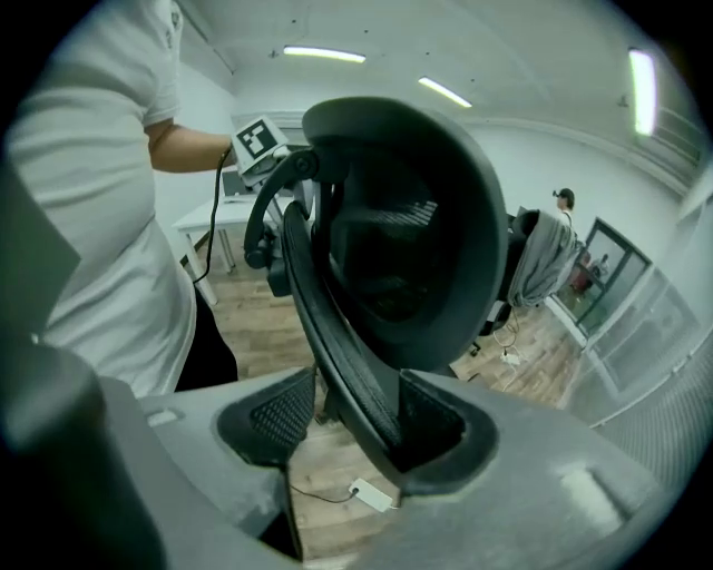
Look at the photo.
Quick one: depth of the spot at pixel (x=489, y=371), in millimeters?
1229
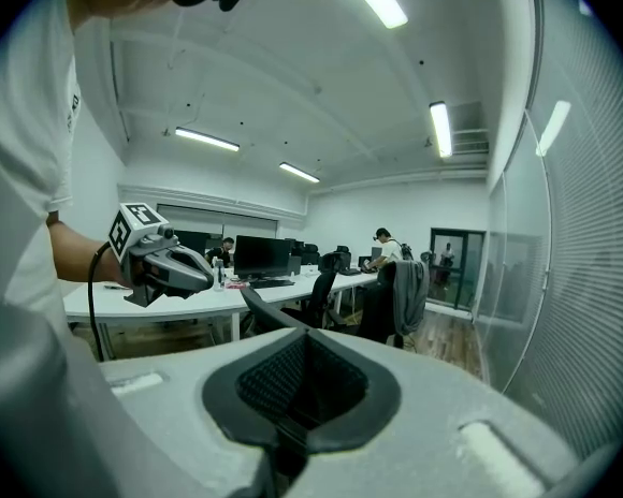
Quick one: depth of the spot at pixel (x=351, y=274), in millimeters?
2774
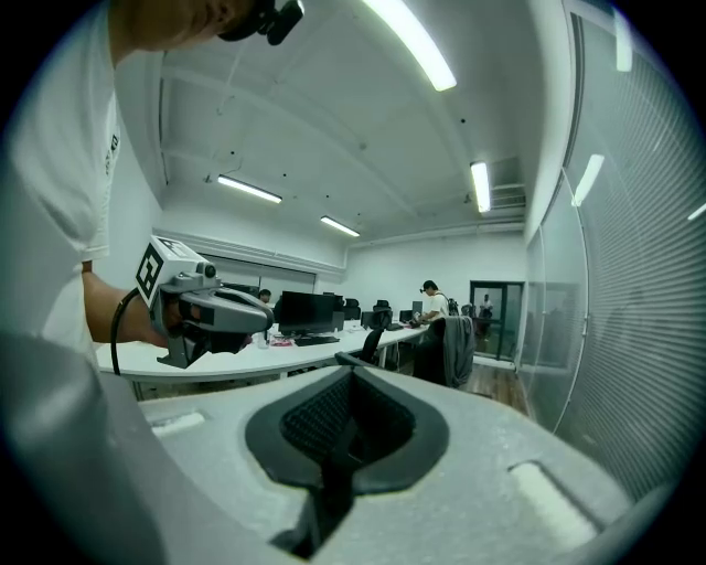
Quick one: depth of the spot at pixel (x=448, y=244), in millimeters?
3984
